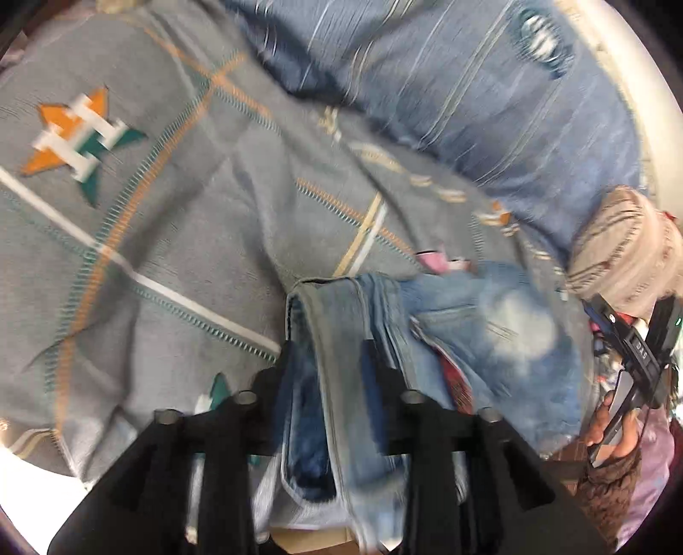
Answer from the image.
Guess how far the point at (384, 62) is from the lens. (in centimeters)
29.0 centimeters.
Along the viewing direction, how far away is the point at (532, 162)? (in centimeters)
37.3 centimeters.
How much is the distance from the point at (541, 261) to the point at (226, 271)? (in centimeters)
51.2 centimeters.
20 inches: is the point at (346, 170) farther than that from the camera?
No.
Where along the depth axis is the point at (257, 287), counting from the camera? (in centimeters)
20.3 centimeters.
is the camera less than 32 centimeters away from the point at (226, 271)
Yes.
